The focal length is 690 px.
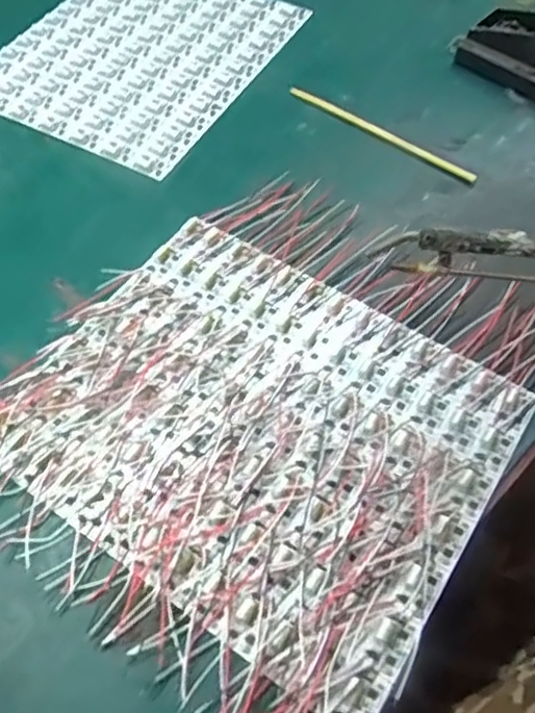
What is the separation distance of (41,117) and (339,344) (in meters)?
0.360

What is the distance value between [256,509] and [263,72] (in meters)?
0.433

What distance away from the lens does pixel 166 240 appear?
548 millimetres

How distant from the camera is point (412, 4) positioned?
746 mm

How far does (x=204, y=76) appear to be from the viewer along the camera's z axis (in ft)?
2.140

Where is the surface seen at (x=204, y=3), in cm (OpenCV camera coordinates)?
(-6.8, -37.9, 71.7)

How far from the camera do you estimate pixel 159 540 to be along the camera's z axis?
40.4 centimetres

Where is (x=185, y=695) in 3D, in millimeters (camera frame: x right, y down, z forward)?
(-43, 176, 366)

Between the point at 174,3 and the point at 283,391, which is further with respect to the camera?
the point at 174,3

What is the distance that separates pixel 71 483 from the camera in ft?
1.399

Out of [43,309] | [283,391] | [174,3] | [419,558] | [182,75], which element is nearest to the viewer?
[419,558]

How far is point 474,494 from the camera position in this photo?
0.436 metres

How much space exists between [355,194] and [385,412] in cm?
20.2

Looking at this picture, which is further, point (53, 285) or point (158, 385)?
point (53, 285)

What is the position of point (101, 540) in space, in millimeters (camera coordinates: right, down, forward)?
(-99, 109, 411)

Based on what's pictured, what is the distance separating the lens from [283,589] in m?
0.400

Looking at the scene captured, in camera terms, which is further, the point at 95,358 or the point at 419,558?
the point at 95,358

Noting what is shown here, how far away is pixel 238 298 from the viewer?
51.1cm

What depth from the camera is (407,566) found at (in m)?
0.406

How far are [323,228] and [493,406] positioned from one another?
19.0 centimetres

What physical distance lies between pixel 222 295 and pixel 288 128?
209 mm

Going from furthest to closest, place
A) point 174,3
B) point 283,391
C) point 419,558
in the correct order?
point 174,3 > point 283,391 > point 419,558

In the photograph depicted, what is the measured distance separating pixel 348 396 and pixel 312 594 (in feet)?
0.434
